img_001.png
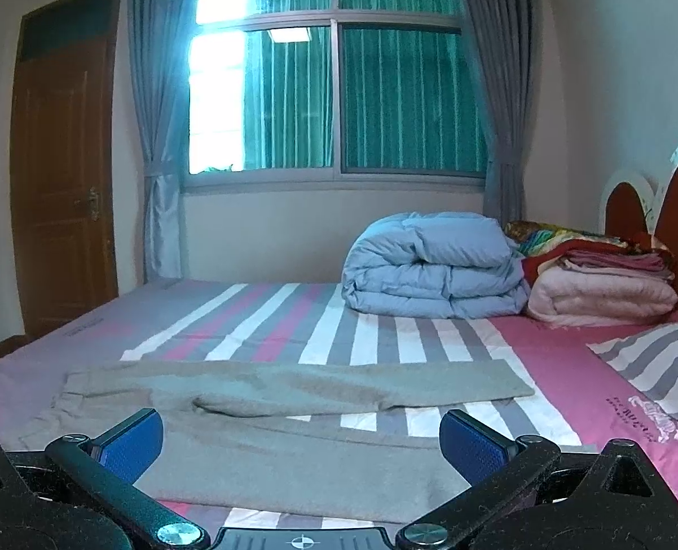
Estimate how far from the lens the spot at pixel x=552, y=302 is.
1108 mm
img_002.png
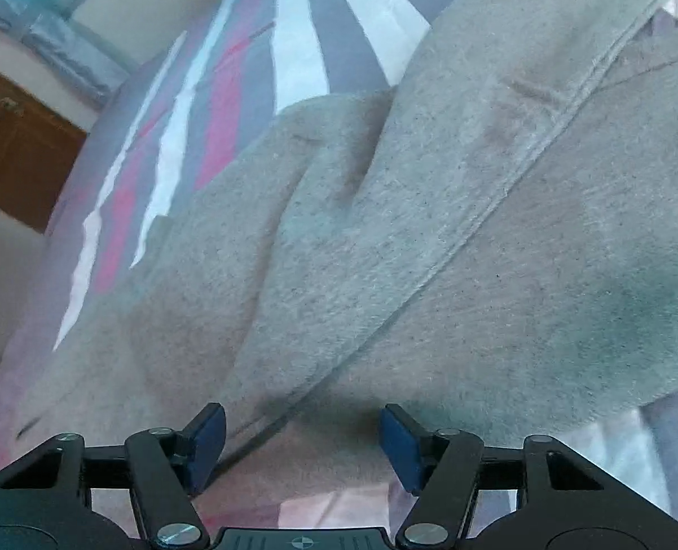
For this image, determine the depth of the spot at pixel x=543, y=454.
77 mm
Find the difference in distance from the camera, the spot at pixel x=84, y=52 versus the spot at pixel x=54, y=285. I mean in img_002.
662 mm
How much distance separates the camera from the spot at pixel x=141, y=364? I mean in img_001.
811 mm
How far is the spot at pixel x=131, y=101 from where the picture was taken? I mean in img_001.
2067 mm
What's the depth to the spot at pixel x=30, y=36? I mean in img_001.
2014 mm
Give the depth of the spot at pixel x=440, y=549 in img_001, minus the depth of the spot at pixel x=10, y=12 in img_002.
-994 mm
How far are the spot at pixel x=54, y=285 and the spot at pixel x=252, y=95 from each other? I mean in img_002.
506 mm
